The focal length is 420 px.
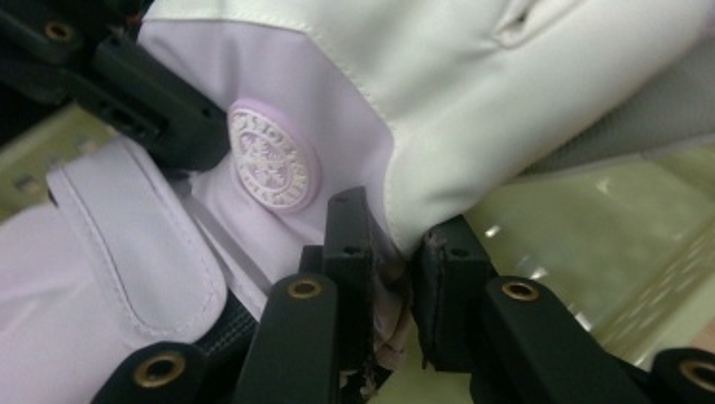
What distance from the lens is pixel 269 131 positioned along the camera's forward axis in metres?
0.09

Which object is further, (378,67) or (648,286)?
(648,286)

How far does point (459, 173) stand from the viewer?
8.4 centimetres

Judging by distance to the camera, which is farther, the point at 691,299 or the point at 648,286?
the point at 648,286

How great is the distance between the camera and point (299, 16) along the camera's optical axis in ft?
0.27

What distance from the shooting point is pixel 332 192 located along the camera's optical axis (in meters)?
0.10

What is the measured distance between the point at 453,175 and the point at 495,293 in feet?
0.08

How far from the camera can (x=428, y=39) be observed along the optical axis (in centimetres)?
7.8

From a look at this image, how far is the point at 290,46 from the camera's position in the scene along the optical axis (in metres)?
0.08

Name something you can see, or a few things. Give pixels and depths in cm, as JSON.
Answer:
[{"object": "basket", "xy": [612, 255], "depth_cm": 18.1}, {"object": "round embossed badge", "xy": [271, 156], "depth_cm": 9.4}]

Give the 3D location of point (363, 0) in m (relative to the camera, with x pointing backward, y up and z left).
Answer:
(-0.079, 0.038, -0.001)

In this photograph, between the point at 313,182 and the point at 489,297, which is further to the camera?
the point at 313,182

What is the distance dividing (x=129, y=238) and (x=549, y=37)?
0.09 metres

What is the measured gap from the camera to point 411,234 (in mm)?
90

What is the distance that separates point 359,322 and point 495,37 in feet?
0.18

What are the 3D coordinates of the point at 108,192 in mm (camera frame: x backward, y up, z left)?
(-99, 2, 61)

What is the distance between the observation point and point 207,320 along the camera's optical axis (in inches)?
3.20

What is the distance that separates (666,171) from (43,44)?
0.782 ft
